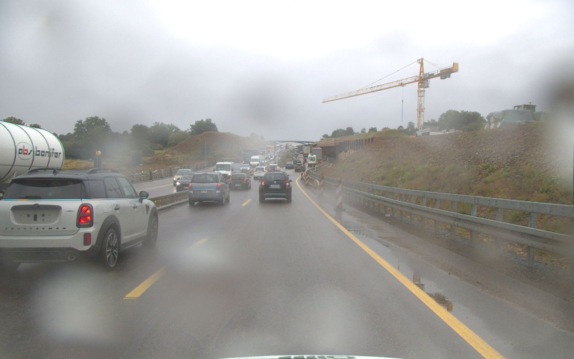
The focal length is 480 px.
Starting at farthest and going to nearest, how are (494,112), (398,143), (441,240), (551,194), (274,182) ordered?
(398,143) → (494,112) → (274,182) → (551,194) → (441,240)

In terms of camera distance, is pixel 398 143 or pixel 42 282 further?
pixel 398 143

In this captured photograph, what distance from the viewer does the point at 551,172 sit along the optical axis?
20209mm

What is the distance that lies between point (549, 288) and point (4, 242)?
7.58m

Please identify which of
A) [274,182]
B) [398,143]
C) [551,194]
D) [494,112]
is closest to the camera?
[551,194]

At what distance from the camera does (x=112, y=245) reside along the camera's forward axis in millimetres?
7286

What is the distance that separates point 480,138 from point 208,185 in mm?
19890

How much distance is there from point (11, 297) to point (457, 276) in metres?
6.45

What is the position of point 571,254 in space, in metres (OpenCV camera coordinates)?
(4.10, 1.09, 7.07)

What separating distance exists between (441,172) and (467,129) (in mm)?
12076

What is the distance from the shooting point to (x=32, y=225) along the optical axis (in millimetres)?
6534

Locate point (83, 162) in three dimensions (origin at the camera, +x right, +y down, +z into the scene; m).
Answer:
(-2.90, -0.19, 6.73)

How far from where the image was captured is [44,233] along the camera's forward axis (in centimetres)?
650

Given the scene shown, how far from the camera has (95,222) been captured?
6.83 metres

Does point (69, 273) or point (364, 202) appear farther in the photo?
point (364, 202)

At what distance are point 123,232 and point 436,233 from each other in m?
9.19

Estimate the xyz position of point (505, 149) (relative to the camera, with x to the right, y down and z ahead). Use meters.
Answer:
(12.26, -1.47, 27.72)

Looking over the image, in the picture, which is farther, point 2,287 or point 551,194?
point 551,194

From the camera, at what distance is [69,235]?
21.6 ft

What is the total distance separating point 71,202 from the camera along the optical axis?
6675mm

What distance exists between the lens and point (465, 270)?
8055 mm

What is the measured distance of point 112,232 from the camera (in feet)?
25.2

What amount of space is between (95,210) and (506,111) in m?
38.4
